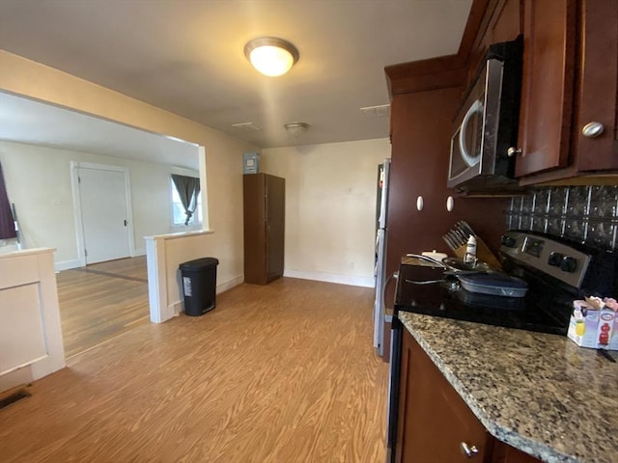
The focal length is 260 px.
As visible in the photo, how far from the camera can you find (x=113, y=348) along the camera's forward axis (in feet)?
7.64

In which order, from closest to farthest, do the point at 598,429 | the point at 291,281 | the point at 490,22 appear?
1. the point at 598,429
2. the point at 490,22
3. the point at 291,281

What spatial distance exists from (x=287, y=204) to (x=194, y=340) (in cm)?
272

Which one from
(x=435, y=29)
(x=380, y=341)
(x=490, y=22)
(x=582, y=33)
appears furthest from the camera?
(x=380, y=341)

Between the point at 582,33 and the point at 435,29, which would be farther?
the point at 435,29

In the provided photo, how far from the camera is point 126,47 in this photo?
1.72 m

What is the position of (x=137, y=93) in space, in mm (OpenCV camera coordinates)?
(-1597, -1291, 2424)

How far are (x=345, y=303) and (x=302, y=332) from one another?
0.98 meters

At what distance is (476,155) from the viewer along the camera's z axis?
0.96 m

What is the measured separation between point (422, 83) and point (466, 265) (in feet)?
4.49

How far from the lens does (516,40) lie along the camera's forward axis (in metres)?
0.86

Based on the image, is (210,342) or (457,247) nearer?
(457,247)

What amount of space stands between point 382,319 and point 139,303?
306 cm

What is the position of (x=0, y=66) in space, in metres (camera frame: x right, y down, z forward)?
(-2.05, -1.10, 1.73)

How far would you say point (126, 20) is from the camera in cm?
147

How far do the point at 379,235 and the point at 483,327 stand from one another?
56.5 inches

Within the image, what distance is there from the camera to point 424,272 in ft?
4.75

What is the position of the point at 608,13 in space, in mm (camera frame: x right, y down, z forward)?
(663, -482, 575)

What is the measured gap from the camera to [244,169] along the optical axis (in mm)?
4164

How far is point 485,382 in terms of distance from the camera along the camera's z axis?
0.60 meters

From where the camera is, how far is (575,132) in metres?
0.63

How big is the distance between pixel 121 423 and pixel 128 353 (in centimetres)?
84

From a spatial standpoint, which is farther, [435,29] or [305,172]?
[305,172]
